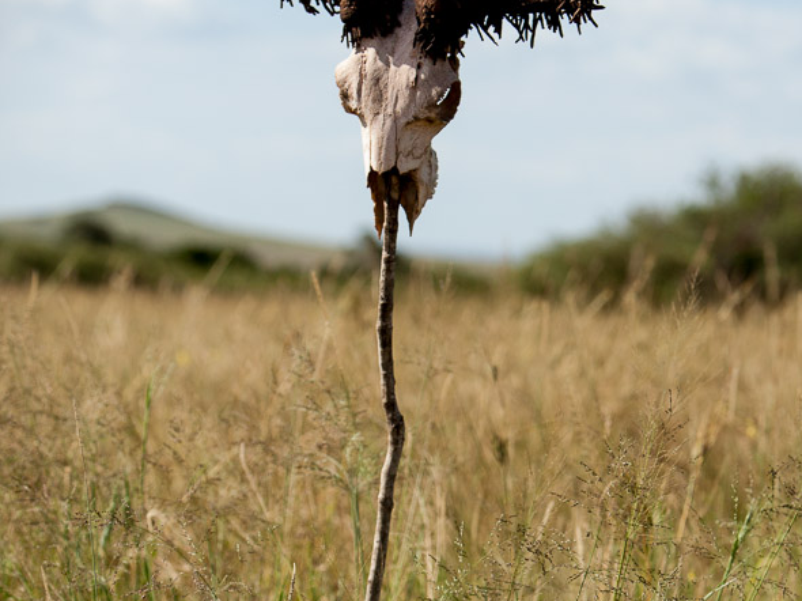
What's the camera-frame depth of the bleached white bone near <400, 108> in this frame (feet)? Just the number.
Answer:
8
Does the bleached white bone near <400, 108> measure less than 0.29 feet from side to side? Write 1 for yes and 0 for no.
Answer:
0
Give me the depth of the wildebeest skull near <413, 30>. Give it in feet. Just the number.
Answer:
8
